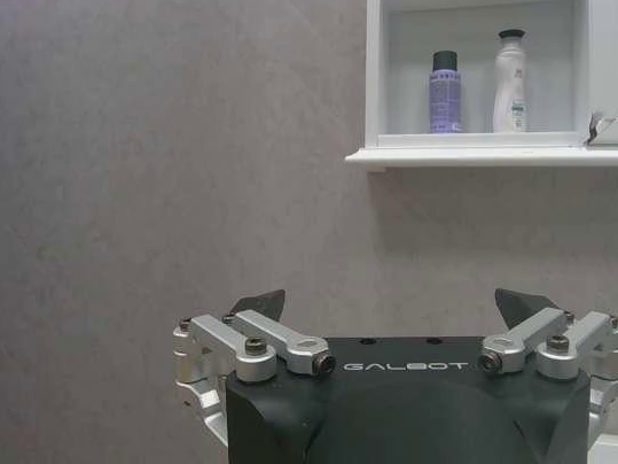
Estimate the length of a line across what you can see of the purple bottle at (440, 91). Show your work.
True size ~ 4.2 cm
Edges: (429, 91), (460, 91)
Apparent size = 460 - 429 = 31 px
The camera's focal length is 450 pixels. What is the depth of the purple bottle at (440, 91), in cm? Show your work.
Distance = focal length * true size / apparent size = 450 * 4.2 / 31 = 61.0 cm
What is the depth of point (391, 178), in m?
0.690
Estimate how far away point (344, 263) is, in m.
0.704
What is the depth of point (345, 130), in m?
0.710
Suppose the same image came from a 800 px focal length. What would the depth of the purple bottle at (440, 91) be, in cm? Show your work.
Distance = focal length * true size / apparent size = 800 * 4.2 / 31 = 108.4 cm
